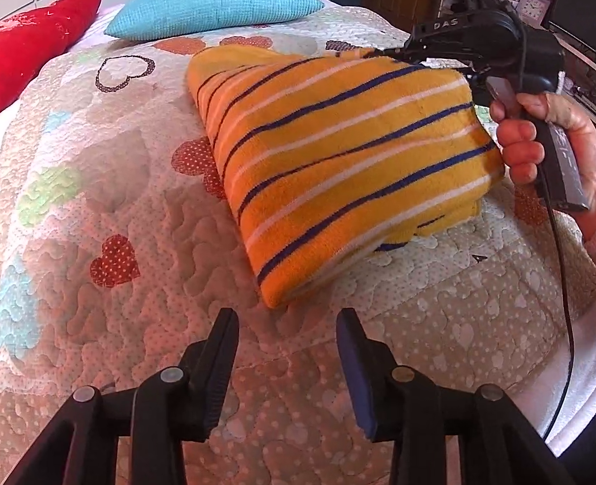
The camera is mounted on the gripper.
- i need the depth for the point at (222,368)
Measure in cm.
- Around 9 cm.
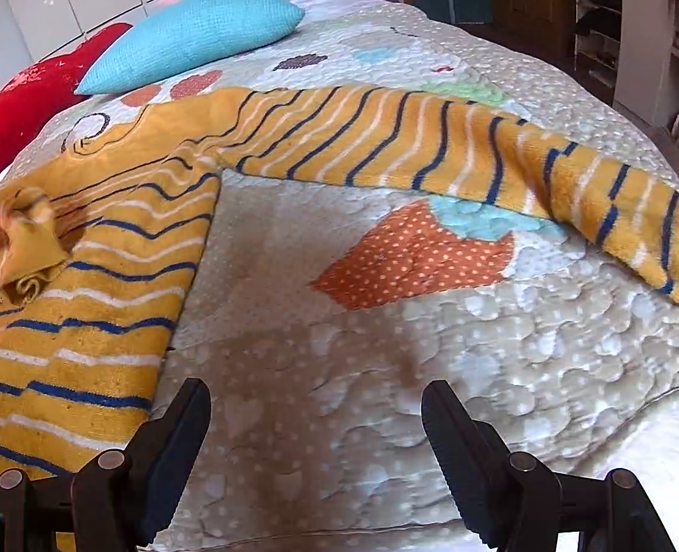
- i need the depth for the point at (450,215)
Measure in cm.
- Around 20 cm.
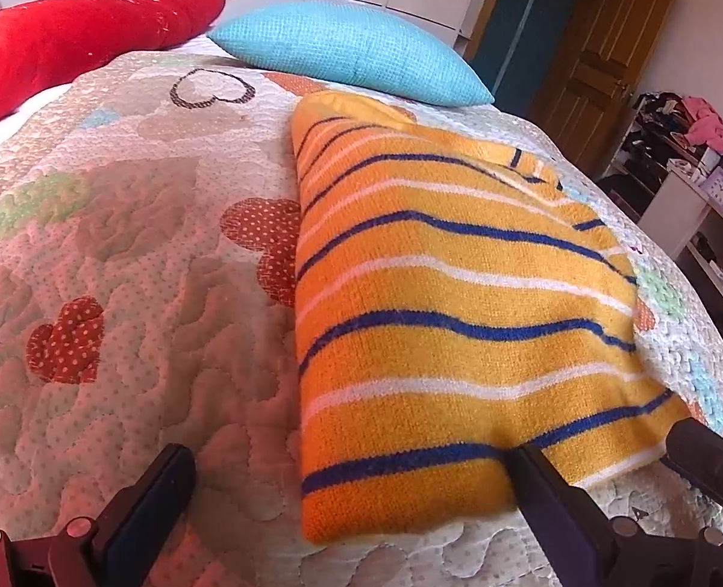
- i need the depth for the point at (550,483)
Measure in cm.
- Around 8 cm.
